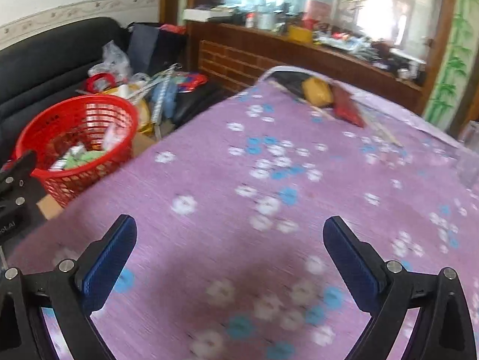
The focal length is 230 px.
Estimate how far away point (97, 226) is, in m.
0.202
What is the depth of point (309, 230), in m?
0.236
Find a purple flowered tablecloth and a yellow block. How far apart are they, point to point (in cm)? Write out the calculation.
Purple flowered tablecloth: pixel (309, 192), depth ≈ 28.1 cm
Yellow block: pixel (316, 93), depth ≈ 47.6 cm
Difference across the image ≈ 20.4 cm
Depth difference = 47.6 - 28.1 = 19.5 cm
Straight-line distance = √(difference across the image² + depth difference²) = √(20.4² + 19.5²) = 28.2 cm
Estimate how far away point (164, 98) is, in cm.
94.1
